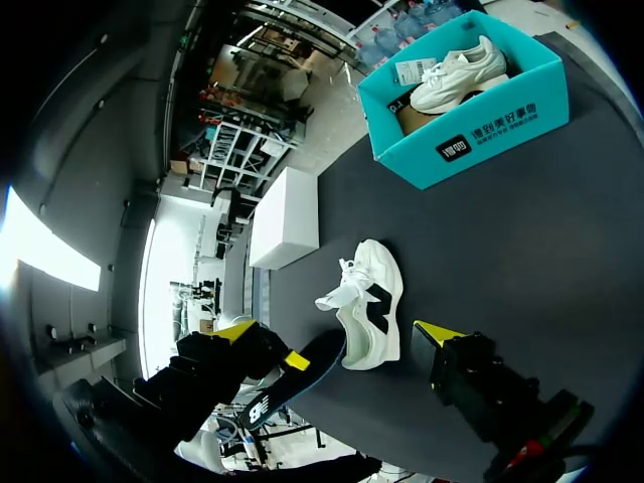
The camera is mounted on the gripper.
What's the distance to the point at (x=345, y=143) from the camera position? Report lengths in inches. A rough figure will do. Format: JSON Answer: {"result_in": 83}
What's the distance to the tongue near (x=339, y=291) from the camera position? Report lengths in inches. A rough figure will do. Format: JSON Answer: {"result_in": 16}
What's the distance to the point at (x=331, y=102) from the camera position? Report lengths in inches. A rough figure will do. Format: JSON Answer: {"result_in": 104}
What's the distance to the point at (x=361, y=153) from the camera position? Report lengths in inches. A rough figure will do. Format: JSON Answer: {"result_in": 25}
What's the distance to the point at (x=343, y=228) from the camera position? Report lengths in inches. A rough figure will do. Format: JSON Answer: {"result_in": 25}
